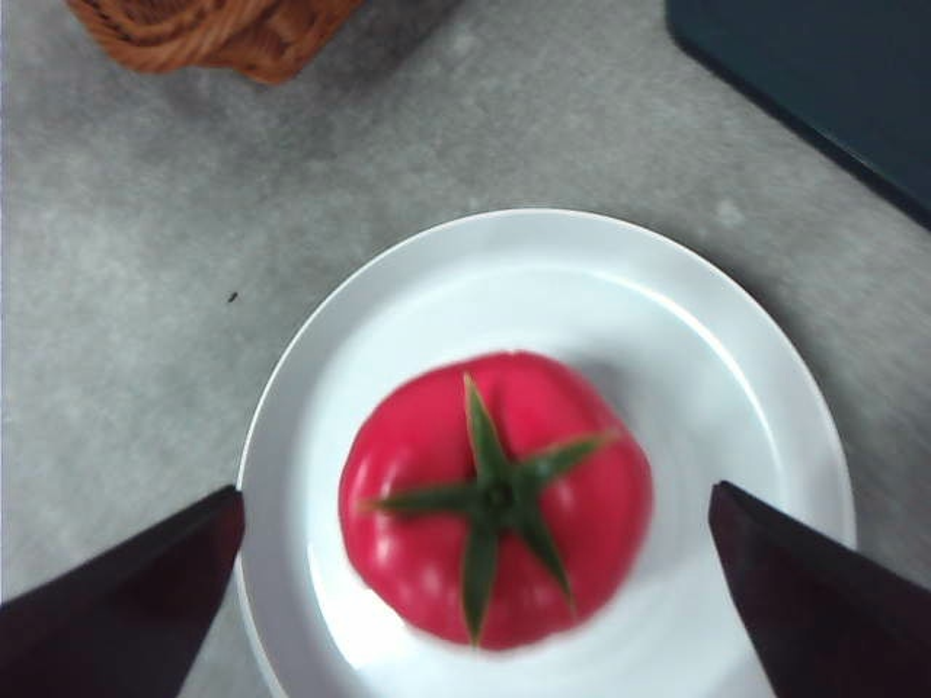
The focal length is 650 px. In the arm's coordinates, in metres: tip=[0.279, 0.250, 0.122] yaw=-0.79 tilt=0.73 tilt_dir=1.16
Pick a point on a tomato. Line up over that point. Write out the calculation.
Tomato: at (495, 502)
Spot straight below the gripper: (521, 513)
Gap right in the picture ≈ -0.006 m
Gap up in the picture ≈ 0.003 m
Picture right, in the arm's axes = (cos(yaw), sin(yaw)) = (cos(-0.79), sin(-0.79)) = (0.704, -0.710)
Picture up, in the arm's axes = (-sin(yaw), cos(yaw)) = (0.710, 0.704)
Move = gap right · picture right + gap up · picture up = -0.006 · (0.704, -0.710) + 0.003 · (0.710, 0.704) = (-0.002, 0.006) m
New position = tip + move = (0.279, 0.250) + (-0.002, 0.006) = (0.277, 0.256) m
Distance to move = √((-0.002)² + 0.006²) = 0.006 m
Lined up already (within 0.02 m)? 0.006 < 0.02, so yes
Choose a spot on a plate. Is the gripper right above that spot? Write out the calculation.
Plate: at (698, 378)
Spot straight below the gripper: (521, 513)
Gap right in the picture ≈ 0.043 m
Gap up in the picture ≈ 0.043 m
Picture right, in the arm's axes = (cos(yaw), sin(yaw)) = (cos(-0.79), sin(-0.79)) = (0.704, -0.710)
Picture up, in the arm's axes = (-sin(yaw), cos(yaw)) = (0.710, 0.704)
Move = gap right · picture right + gap up · picture up = 0.043 · (0.704, -0.710) + 0.043 · (0.710, 0.704) = (0.061, 0.000) m
New position = tip + move = (0.279, 0.250) + (0.061, 0.000) = (0.340, 0.250) m
Distance to move = √(0.061² + 0.000²) = 0.061 m
Lined up (within 0.02 m)? 0.061 ≥ 0.02, so no
